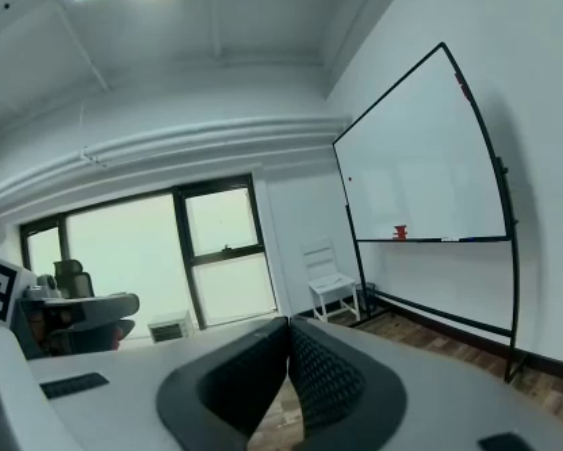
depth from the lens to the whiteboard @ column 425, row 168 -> Approx. 92.0 cm
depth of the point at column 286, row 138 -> Approx. 219.3 cm
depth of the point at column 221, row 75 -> Approx. 208.0 cm
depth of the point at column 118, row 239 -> Approx. 216.0 cm
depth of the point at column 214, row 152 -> Approx. 213.0 cm
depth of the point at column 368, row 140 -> Approx. 130.4 cm
